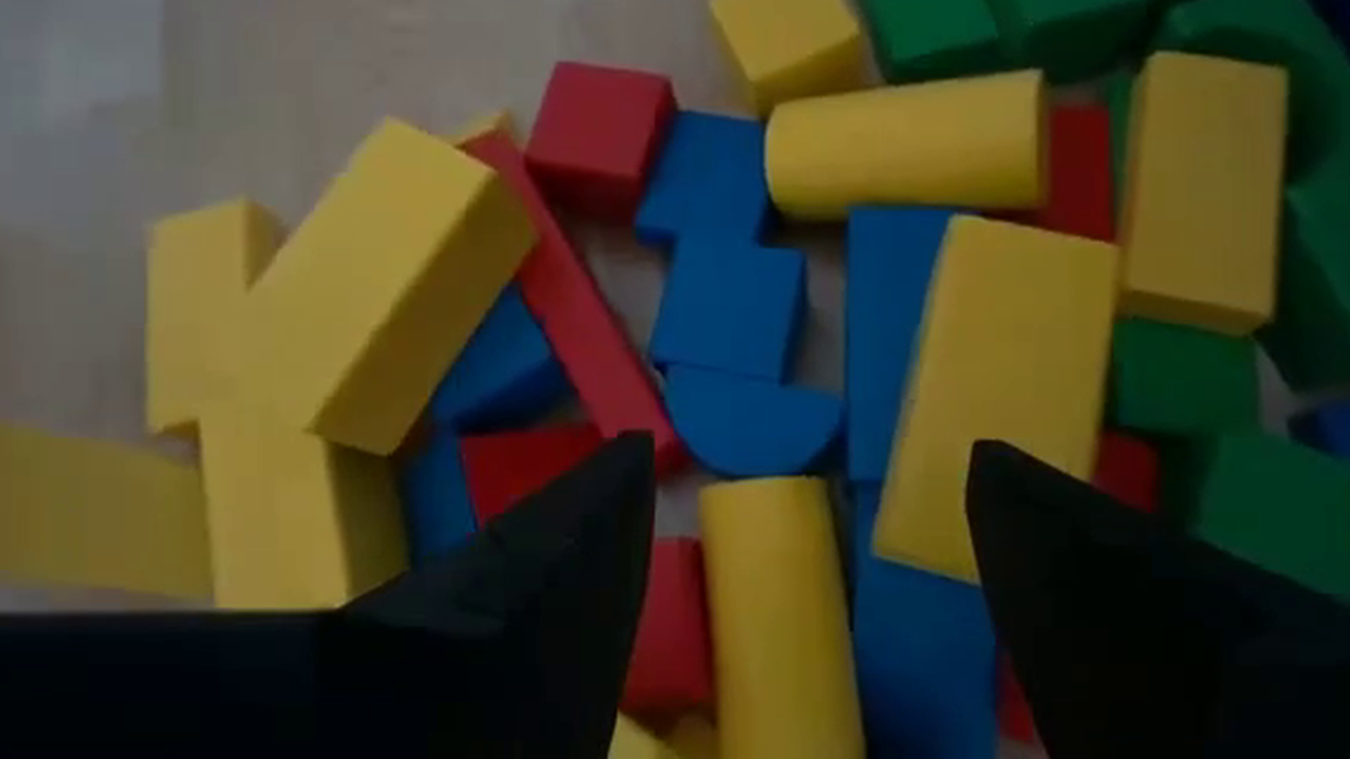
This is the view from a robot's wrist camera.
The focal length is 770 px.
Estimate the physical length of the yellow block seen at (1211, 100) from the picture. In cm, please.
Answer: 6.1 centimeters
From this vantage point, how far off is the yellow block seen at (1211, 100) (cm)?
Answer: 16.7 centimeters
